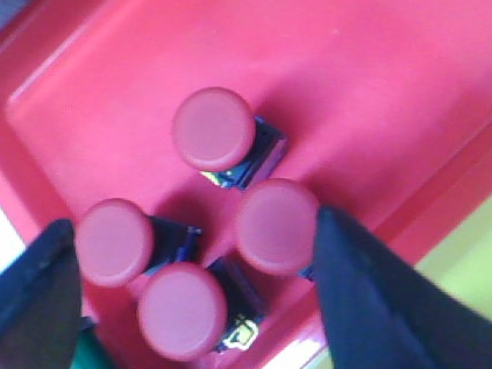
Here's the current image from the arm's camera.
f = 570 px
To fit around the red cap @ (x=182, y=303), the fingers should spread 3.7 centimeters.
